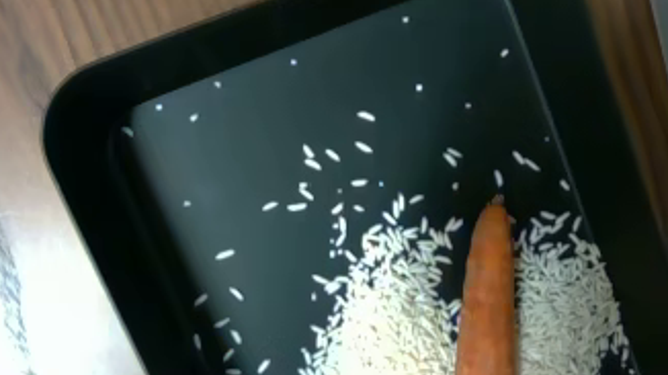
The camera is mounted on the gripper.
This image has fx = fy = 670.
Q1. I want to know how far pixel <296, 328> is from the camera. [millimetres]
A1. Maybe 265 mm.

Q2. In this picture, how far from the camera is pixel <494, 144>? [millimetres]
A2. Approximately 268 mm.

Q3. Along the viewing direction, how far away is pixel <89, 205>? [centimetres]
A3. About 23.8 cm.

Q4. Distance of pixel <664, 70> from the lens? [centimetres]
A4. Roughly 27.5 cm from the viewpoint.

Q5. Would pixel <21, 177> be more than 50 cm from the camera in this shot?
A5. no

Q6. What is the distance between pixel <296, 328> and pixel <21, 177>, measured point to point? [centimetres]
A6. Close to 11.9 cm.

